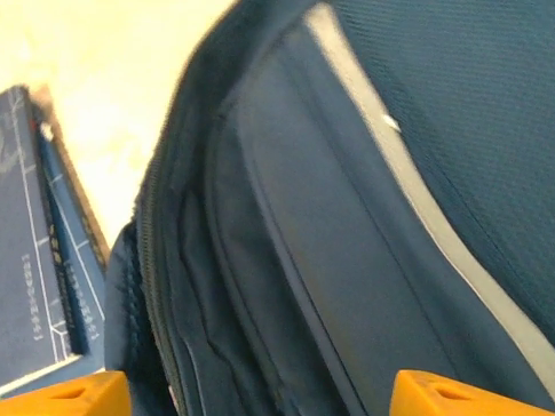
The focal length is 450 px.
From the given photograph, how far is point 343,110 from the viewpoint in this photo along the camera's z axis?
171mm

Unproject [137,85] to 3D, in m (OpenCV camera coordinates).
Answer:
(-0.087, -0.076, 0.280)

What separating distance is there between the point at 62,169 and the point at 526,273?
0.821ft

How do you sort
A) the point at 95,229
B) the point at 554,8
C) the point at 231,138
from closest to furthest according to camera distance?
the point at 554,8, the point at 231,138, the point at 95,229

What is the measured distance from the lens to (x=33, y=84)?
31.1 centimetres

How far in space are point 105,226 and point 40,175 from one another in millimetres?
54

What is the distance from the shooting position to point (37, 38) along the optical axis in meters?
0.323

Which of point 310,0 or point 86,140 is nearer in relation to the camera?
point 310,0

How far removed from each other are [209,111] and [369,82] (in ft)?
0.222

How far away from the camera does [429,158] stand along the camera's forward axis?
158 millimetres

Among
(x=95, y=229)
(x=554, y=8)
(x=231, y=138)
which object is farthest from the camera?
(x=95, y=229)

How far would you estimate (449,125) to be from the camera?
0.157 meters

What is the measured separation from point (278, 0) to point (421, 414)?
17.1 cm

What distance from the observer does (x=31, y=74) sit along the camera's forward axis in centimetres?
31.4

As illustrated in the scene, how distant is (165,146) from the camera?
0.186 metres

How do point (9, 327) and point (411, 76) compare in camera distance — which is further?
point (9, 327)

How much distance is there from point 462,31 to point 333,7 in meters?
0.049

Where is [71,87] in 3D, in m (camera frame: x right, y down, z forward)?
(-0.138, -0.081, 0.298)

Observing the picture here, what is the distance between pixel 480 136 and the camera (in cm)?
15.2

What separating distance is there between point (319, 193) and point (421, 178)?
3.6 cm

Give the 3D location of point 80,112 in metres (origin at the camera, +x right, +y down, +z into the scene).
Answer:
(-0.128, -0.062, 0.289)

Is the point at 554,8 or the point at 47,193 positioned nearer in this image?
the point at 554,8

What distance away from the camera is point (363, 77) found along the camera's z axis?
6.70 inches
